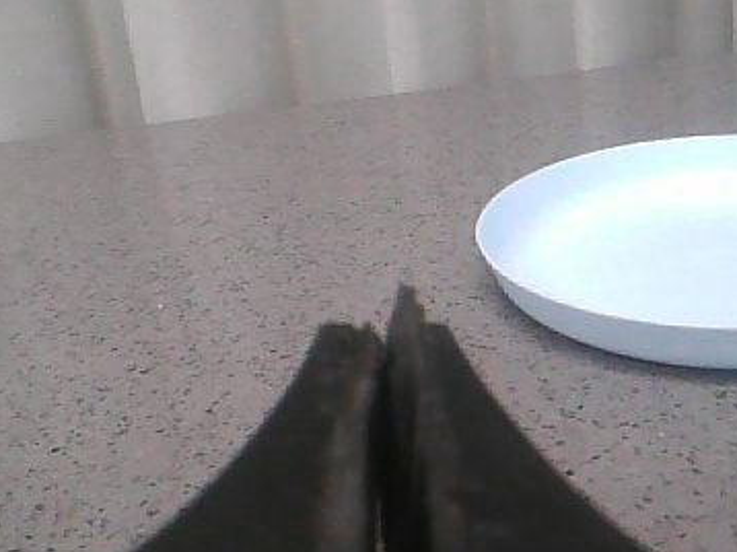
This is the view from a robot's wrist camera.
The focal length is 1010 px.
- camera depth of pixel column 233, row 106: 70.5 cm
- pixel column 126, row 87 camera distance: 71.0 cm
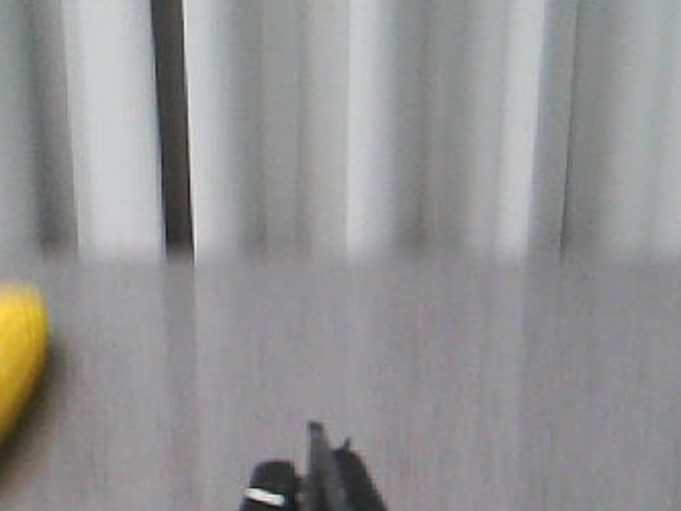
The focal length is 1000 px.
- camera depth of pixel column 170, row 379: 53.0 cm
- pixel column 530, row 107 camera distance: 69.7 cm
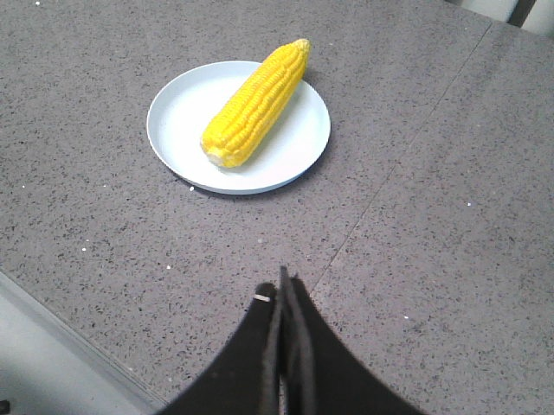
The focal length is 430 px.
- camera depth of pixel column 99, row 277: 34.6 cm
- pixel column 454, row 294 camera distance: 35.3 cm
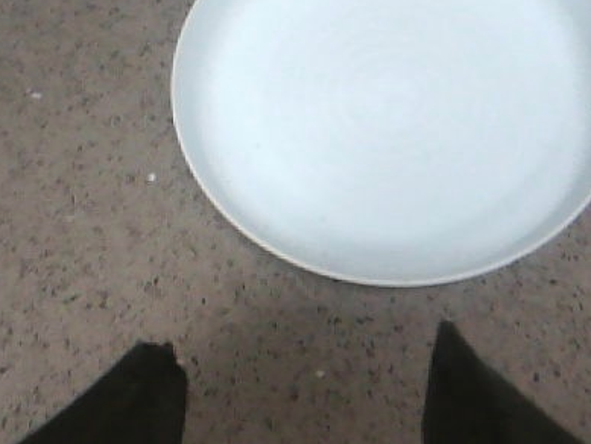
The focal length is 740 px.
- camera depth of pixel column 462, row 102: 31.3 cm
- pixel column 40, row 361 camera distance: 29.0 cm
